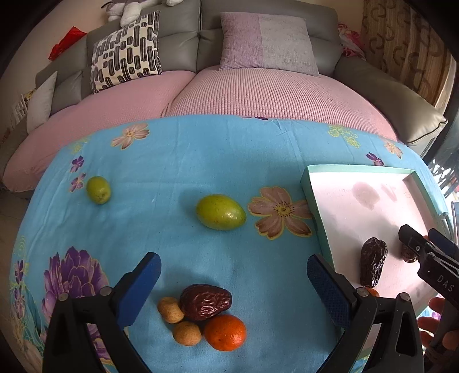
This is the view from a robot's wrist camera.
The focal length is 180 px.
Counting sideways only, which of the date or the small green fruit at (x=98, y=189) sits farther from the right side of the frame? the small green fruit
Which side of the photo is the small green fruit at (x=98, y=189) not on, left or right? right
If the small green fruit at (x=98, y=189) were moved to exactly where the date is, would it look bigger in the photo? yes
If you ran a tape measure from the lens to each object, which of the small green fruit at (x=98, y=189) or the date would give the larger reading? the small green fruit
